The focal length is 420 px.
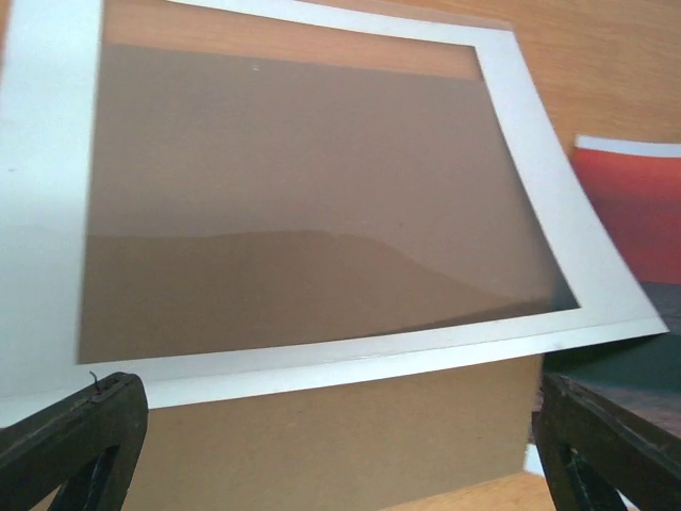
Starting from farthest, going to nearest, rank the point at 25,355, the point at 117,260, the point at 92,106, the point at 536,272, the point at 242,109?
1. the point at 536,272
2. the point at 242,109
3. the point at 92,106
4. the point at 117,260
5. the point at 25,355

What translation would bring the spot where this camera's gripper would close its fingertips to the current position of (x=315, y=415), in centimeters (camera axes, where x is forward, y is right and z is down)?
(13.8, -1.3, 5.8)

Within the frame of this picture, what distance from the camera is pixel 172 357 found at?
0.222 meters

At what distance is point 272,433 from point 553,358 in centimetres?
20.2

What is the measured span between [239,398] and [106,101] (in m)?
0.202

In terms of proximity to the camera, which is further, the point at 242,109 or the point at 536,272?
the point at 536,272

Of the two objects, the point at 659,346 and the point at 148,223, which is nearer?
the point at 148,223

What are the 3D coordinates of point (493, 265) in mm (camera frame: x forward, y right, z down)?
(306, 115, 10)

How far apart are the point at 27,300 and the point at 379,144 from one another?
0.794ft

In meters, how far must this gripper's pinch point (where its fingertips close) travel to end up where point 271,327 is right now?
0.154

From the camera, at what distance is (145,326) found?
0.224 meters

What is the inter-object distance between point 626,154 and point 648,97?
0.108 meters

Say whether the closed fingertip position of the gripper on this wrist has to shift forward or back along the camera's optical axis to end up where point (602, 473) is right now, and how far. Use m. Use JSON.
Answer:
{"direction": "back", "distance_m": 0.025}

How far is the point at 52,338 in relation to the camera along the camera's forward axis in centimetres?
20.9

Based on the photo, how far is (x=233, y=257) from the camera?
0.252m

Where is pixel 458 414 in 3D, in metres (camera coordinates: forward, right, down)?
(0.258, 0.075, 0.101)

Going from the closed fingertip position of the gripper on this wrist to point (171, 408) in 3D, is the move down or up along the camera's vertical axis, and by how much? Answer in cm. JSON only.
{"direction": "down", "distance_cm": 4.7}

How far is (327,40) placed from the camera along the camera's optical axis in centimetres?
33.9

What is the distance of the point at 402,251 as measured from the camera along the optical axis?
0.946 ft

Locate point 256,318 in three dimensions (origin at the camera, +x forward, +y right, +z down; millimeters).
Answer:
(243, -47, 39)

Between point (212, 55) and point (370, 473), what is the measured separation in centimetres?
29.5

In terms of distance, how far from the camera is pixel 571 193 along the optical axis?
1.174 ft

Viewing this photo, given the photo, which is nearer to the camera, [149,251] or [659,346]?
[149,251]

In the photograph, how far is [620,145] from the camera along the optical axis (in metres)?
0.402

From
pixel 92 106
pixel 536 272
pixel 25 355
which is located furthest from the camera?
pixel 536 272

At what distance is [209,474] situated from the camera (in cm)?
20.8

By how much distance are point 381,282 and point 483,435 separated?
11.4 centimetres
